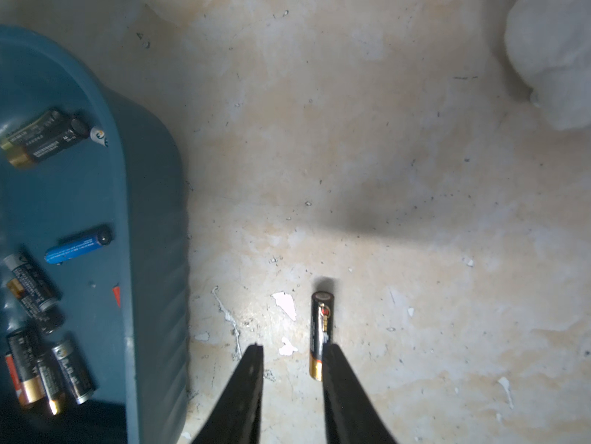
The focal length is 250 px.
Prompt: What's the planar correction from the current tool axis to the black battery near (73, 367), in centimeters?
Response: Move the gripper 15.0 cm left and 7.6 cm down.

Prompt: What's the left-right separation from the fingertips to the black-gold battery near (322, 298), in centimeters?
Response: 2.0 cm right, roughly.

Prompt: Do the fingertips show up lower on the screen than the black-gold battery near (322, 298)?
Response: Yes.

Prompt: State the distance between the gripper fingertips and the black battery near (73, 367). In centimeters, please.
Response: Close to 17.5 cm.

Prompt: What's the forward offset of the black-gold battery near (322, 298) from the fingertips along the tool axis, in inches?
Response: Roughly 2.0 in.

